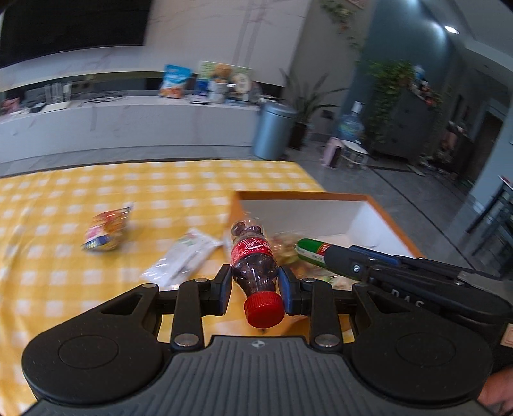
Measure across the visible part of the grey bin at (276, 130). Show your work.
Actual size ≈ 24.2 cm
Edge pixels: (256, 127), (290, 135)
Size in the image = √((290 - 256)² + (135 - 127)²) = 35 px
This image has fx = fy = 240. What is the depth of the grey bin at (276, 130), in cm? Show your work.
Distance from the camera = focal length · actual size / size in the image = 240 · 24.2 / 35 = 165.9 cm
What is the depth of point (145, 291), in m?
0.09
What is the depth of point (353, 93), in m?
2.06
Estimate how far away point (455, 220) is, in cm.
188.7
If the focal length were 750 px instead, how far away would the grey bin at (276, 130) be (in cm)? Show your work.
Distance from the camera = focal length · actual size / size in the image = 750 · 24.2 / 35 = 518.6 cm
